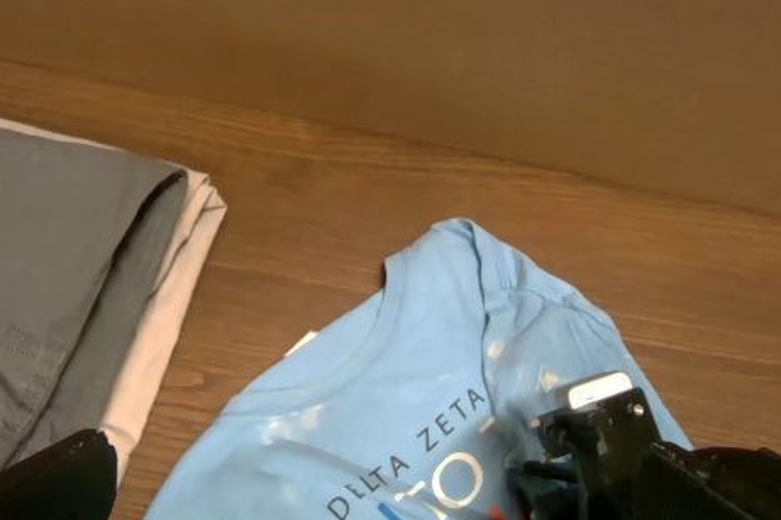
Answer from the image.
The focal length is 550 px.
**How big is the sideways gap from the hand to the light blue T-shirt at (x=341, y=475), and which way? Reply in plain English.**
0.027 m to the left, approximately.

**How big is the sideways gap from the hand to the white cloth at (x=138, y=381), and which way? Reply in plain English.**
0.170 m to the left, approximately.

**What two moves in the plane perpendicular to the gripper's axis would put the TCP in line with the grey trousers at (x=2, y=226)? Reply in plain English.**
Go 0.249 m to the left and 0.062 m down.

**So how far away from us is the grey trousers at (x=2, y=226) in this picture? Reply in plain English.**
Looks like 0.360 m.

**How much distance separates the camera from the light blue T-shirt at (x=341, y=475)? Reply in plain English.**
Somewhere near 0.382 m.

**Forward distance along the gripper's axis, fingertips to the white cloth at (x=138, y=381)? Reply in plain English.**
Estimated 0.239 m.

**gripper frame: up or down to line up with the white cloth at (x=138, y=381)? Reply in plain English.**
For pointing at the white cloth at (x=138, y=381), the required vertical shift in the tool frame is down.

